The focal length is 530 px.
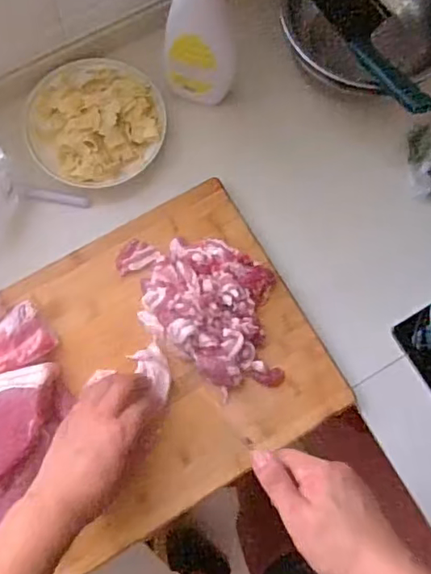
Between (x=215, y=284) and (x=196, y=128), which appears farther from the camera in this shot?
(x=196, y=128)

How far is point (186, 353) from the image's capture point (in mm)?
612

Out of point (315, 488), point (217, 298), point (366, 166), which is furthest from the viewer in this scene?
point (366, 166)

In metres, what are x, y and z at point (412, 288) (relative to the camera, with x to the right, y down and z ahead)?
(0.316, 0.000, 0.888)

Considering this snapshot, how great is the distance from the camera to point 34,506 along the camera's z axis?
1.554ft

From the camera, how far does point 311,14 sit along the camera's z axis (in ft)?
2.19

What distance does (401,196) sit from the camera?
0.85 m

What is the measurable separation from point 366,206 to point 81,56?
487 millimetres

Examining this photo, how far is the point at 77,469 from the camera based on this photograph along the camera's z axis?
1.643 feet

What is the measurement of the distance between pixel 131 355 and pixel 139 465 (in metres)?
0.12

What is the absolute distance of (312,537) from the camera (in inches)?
17.72

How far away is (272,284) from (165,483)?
0.26 meters

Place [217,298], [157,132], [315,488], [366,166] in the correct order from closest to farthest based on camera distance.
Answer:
[315,488]
[217,298]
[157,132]
[366,166]

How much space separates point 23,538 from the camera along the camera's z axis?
1.452 feet

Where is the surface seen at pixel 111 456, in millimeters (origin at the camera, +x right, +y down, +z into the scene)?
(-98, 159, 511)

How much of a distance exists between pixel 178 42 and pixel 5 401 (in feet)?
1.47

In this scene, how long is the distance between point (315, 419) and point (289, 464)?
0.13 m

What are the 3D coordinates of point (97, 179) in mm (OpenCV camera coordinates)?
(-149, -135, 654)

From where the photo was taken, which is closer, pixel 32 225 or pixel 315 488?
pixel 315 488

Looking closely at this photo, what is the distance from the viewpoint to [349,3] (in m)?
0.66

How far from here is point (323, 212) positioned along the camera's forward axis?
0.86 m

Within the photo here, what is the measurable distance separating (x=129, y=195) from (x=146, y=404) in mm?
273
